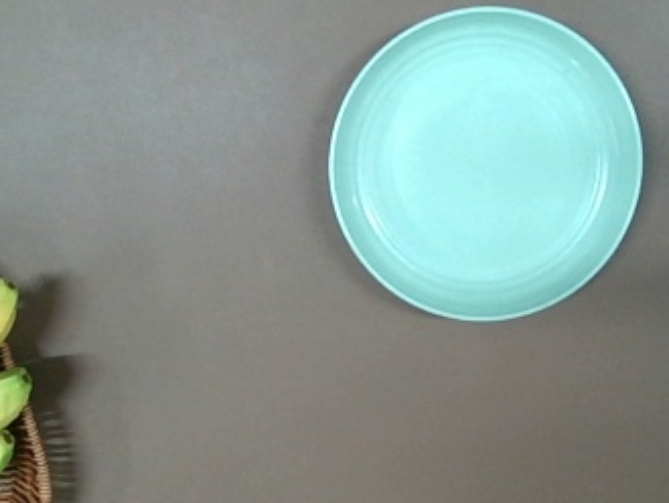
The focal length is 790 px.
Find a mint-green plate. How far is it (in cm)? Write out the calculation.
Location: (485, 142)
Edges: (329, 163), (641, 163)
Size in the image = 641 - 329 = 312 px
Physical size ≈ 20.0 cm
Distance from the camera = focal length · physical size / size in the image = 790 · 20.0 / 312 = 50.6 cm
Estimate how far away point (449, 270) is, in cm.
52.9
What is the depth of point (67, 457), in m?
0.580
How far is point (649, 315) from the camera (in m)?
0.541
